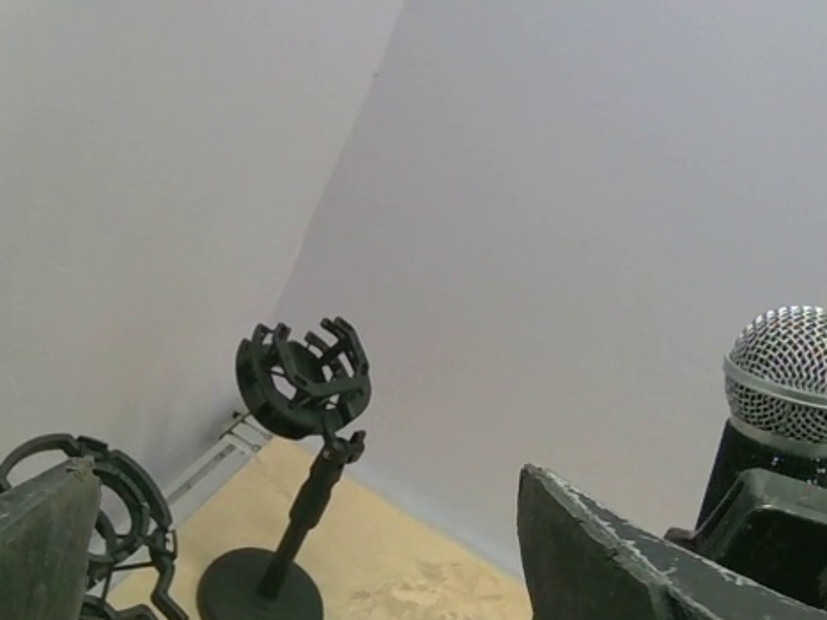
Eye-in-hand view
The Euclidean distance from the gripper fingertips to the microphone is 20 centimetres.
